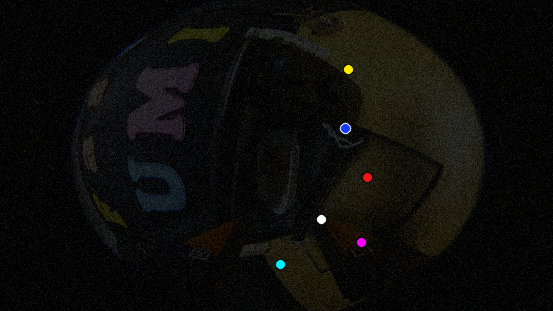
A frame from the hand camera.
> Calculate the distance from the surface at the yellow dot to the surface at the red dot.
About 0.213 m apart.
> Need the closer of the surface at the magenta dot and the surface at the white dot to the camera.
The surface at the magenta dot is closest.
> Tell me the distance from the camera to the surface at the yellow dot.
The surface at the yellow dot sits about 0.180 m away.
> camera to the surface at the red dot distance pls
Estimated at 0.173 m.
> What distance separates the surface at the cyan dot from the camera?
0.389 m, roughly.
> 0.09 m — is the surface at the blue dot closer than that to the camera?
no
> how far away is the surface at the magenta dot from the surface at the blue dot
Looks like 0.154 m.
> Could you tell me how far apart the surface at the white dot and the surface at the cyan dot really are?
Around 0.453 m.
